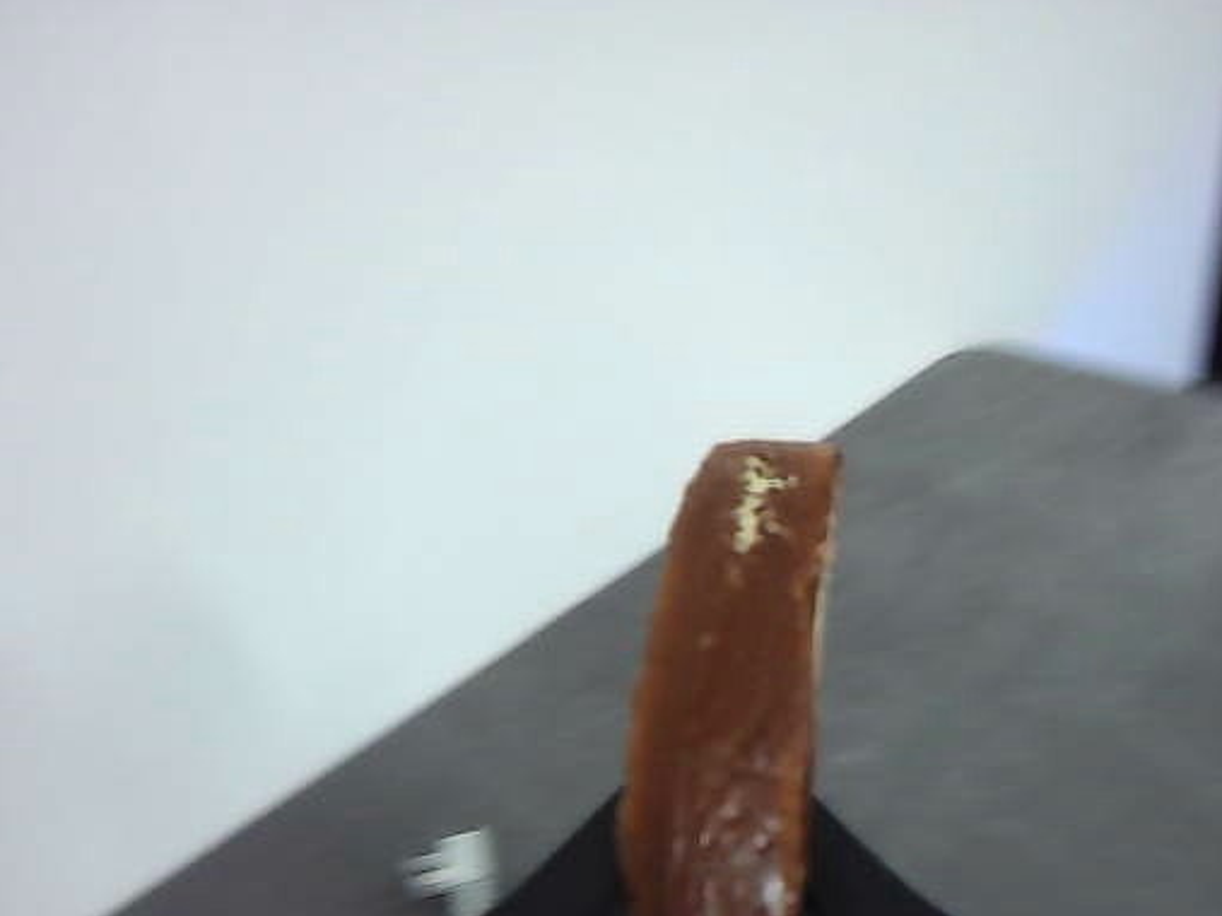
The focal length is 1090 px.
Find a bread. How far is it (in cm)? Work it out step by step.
Pixel: (726, 719)
Opposite edges: (624, 790), (807, 802)
Size in pixels = √((807 - 624)² + (802 - 790)²) = 183 px
Real size ≈ 1.6 cm
Depth = focal length · real size / size in pixels = 1090 · 1.6 / 183 = 9.5 cm
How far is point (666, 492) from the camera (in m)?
0.892
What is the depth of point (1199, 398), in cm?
99.4
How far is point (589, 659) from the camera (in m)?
0.794
